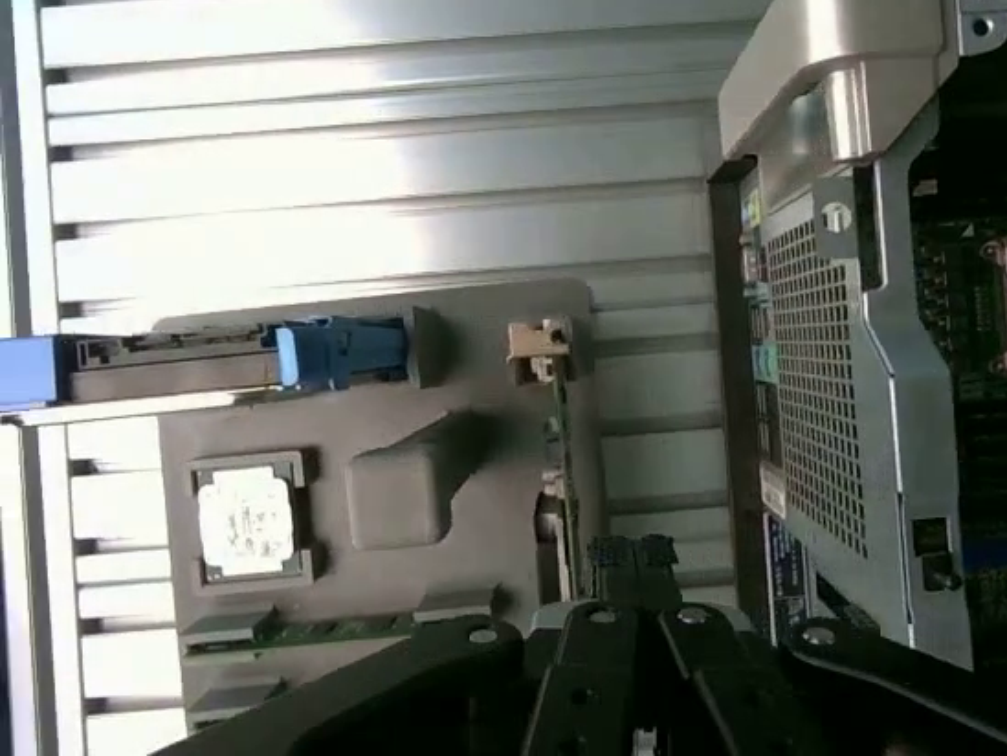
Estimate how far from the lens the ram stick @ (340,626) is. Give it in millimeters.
Maybe 348 mm.
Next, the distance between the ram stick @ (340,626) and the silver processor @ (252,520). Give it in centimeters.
Somewhere around 6.7 cm.
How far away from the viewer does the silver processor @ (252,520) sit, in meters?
0.336 m from the camera.
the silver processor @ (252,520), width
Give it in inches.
About 1.7 in across.
